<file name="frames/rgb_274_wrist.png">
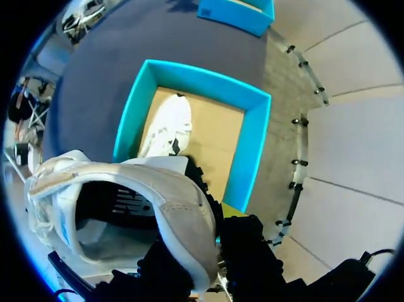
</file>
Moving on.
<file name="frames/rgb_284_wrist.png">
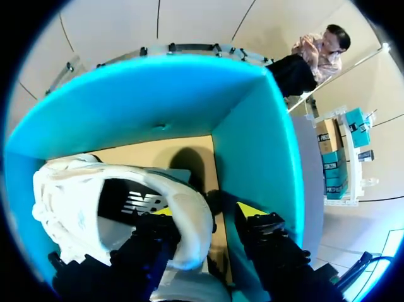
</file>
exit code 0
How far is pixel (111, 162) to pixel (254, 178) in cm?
18.8 centimetres or so.
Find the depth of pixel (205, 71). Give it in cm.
Roughly 6.5 centimetres.
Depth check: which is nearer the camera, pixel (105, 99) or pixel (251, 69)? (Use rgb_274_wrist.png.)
Pixel (105, 99), by the look of it.
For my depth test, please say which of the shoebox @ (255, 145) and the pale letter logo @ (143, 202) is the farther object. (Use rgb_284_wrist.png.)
The pale letter logo is more distant.
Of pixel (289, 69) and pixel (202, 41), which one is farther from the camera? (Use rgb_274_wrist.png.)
Probably pixel (289, 69).
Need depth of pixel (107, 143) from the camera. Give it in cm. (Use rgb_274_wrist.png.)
It's 33.1 centimetres away.
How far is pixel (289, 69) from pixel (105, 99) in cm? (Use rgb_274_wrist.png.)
~197.8 centimetres
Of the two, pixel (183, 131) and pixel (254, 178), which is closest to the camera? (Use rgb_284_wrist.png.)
Pixel (254, 178) sits closer.
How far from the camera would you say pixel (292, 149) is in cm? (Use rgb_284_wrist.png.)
That's 6.5 centimetres.
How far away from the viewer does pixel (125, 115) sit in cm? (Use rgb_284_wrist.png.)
9.1 centimetres or so.
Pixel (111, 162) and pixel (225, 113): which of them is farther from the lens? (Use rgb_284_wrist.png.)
Pixel (111, 162), by depth.
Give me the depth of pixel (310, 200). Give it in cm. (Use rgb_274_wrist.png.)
Somewhere near 114.2 centimetres.
